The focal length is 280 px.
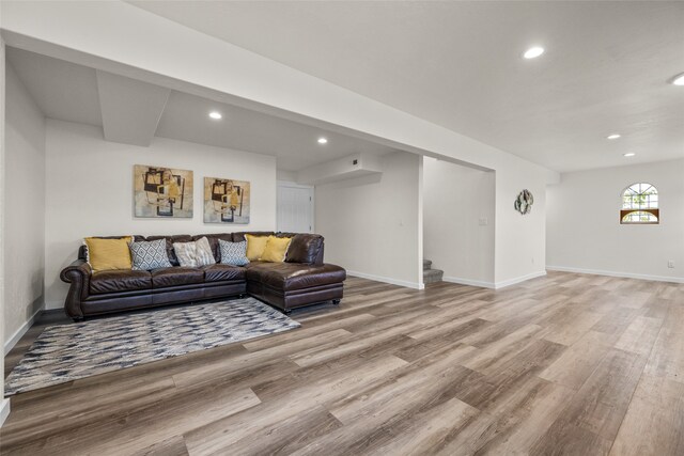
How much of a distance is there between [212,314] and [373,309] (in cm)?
200

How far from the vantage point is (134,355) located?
2305 millimetres

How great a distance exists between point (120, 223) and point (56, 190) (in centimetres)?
79

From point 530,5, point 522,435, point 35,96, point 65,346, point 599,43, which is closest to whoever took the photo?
point 522,435

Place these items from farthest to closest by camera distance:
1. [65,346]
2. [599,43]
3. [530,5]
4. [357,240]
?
[357,240] > [65,346] > [599,43] > [530,5]

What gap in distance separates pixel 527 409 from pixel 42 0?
3598 mm

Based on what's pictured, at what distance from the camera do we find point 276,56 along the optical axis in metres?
2.26

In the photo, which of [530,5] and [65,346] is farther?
[65,346]

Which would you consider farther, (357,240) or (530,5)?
(357,240)

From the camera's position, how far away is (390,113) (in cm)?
316

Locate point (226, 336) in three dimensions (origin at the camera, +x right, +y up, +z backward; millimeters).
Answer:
(-1125, -1058, -2689)

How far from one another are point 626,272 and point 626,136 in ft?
12.2

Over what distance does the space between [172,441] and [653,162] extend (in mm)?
8881

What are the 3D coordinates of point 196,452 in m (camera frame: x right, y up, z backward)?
(-0.69, -1.06, -1.31)

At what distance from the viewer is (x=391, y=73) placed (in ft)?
8.15

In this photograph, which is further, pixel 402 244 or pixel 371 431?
pixel 402 244

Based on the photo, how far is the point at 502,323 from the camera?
3129mm

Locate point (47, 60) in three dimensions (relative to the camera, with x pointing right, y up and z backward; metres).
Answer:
(-2.48, 1.41, -2.33)

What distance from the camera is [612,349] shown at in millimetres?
2480

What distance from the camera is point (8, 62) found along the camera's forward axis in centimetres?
236

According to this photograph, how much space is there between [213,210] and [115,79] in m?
2.75

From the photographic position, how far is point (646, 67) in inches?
93.0

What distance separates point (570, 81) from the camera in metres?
2.61
